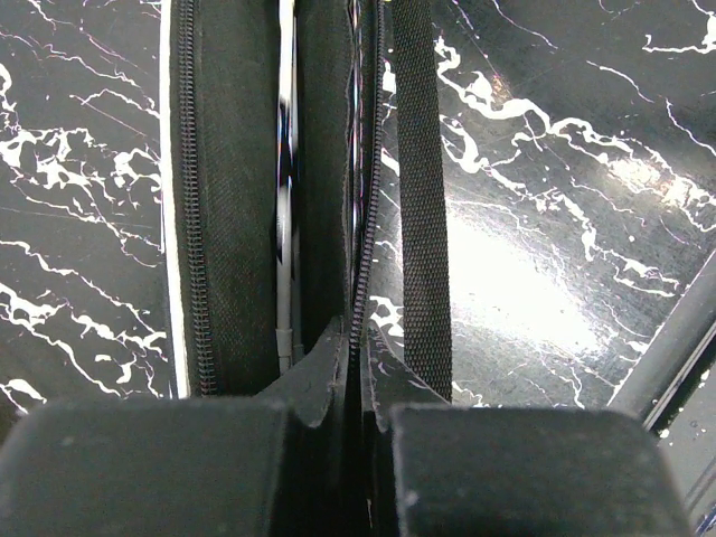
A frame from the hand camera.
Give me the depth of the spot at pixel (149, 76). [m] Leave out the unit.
0.308
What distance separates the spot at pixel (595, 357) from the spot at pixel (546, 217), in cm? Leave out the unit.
10.6
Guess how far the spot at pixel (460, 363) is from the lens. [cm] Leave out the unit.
31.2
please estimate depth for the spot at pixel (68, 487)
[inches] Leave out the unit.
1.2
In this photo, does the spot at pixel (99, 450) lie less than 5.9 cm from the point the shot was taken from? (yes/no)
yes
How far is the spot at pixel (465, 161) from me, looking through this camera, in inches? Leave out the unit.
12.0
